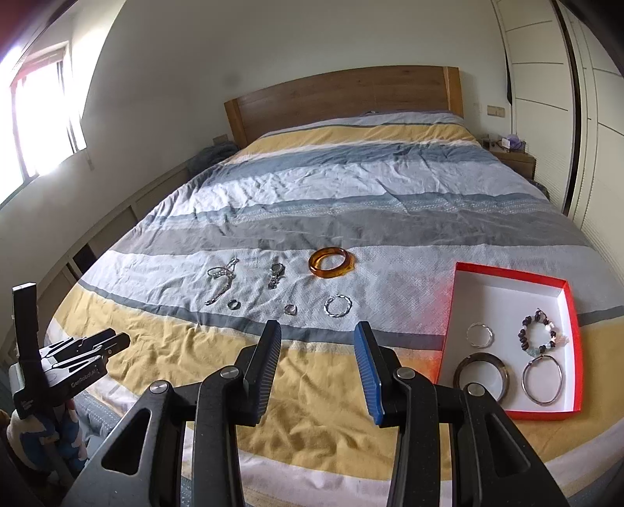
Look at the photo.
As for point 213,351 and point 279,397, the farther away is point 213,351.
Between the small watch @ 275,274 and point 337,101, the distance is 1.596 metres.
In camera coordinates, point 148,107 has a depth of 1.259 metres.
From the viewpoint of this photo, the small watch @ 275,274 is 0.438 metres away.
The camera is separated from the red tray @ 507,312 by 0.261 metres.
